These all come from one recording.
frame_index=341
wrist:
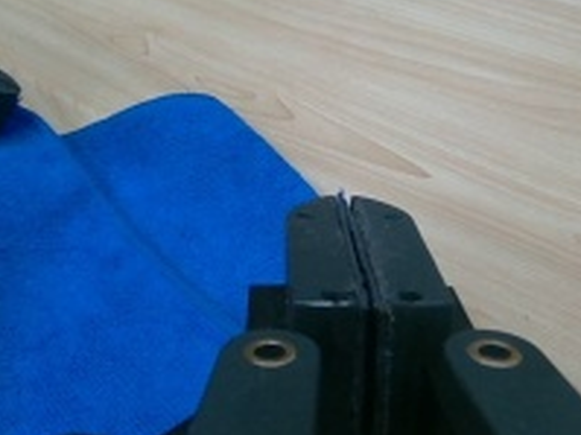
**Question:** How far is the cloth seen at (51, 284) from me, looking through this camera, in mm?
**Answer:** 239

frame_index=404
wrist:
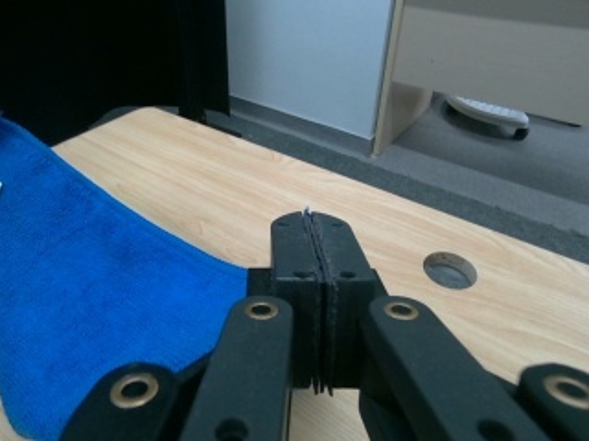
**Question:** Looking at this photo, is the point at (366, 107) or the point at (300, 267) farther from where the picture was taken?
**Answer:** point at (366, 107)

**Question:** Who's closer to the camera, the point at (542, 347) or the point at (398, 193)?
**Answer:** point at (542, 347)

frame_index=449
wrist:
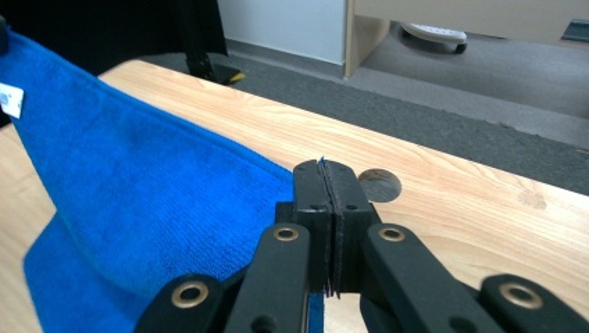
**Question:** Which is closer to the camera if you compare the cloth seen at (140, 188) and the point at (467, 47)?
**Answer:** cloth seen at (140, 188)

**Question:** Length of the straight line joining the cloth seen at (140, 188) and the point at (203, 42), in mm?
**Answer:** 1554

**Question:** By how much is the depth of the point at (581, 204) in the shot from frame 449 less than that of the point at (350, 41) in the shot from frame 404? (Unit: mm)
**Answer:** 1194

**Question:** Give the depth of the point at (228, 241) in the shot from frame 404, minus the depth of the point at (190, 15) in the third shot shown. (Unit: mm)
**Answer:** -989

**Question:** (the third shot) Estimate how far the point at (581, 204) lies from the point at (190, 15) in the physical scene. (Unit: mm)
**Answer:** 1542

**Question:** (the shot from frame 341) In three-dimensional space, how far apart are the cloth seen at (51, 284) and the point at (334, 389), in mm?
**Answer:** 184

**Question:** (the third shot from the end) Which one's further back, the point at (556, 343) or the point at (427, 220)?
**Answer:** point at (427, 220)

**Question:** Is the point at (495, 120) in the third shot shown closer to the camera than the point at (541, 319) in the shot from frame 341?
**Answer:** Nope

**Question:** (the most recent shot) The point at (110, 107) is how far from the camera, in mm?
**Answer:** 204

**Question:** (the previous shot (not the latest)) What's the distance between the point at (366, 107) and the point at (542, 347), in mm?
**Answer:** 1385

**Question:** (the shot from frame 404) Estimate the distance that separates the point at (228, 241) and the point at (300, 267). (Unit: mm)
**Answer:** 341

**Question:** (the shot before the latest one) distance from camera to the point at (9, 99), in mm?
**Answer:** 1152

